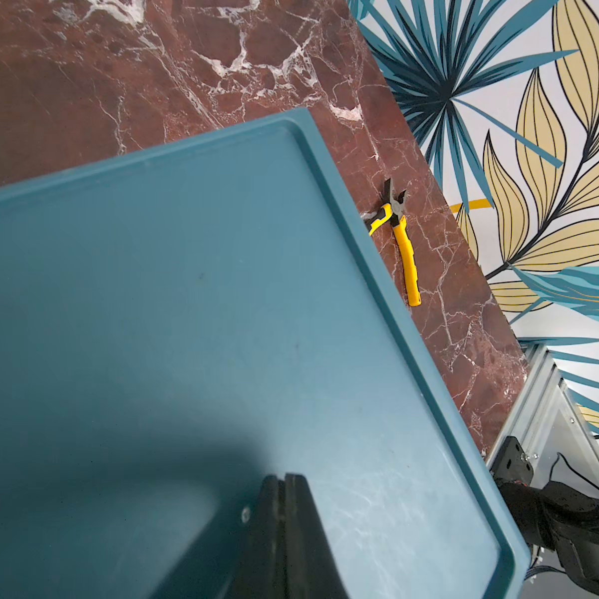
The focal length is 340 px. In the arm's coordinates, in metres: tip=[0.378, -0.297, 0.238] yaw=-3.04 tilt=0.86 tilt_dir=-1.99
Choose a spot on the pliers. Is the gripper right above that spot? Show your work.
Pliers: pixel (391, 210)
Where the gripper would land: (261, 477)
Gap right in the image ≈ 0.300 m
Gap up in the image ≈ 0.255 m
Image right, in the arm's axes = (cos(yaw), sin(yaw)) = (cos(-3.04), sin(-3.04)) = (-0.995, -0.101)
Image up, in the arm's axes = (-sin(yaw), cos(yaw)) = (0.101, -0.995)
Move = gap right × image right + gap up × image up = 0.300 × (-0.995, -0.101) + 0.255 × (0.101, -0.995) = (-0.273, -0.284) m
Goal = tip + move = (0.378, -0.297) + (-0.273, -0.284) = (0.105, -0.581) m
Distance to move = √((-0.273)² + (-0.284)²) = 0.394 m
Lined up (within 0.02 m)? 0.394 ≥ 0.02, so no
